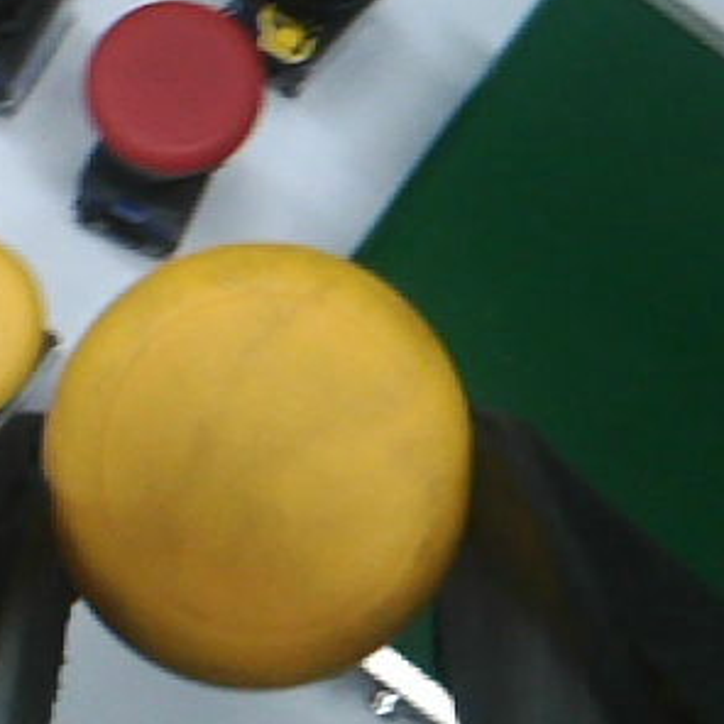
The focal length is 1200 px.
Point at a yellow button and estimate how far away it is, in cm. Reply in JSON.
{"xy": [260, 439], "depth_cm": 10.7}
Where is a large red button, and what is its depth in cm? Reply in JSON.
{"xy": [177, 77], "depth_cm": 25.0}
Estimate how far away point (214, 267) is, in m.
0.114
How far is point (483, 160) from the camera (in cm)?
26.4
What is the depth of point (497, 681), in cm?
10.3
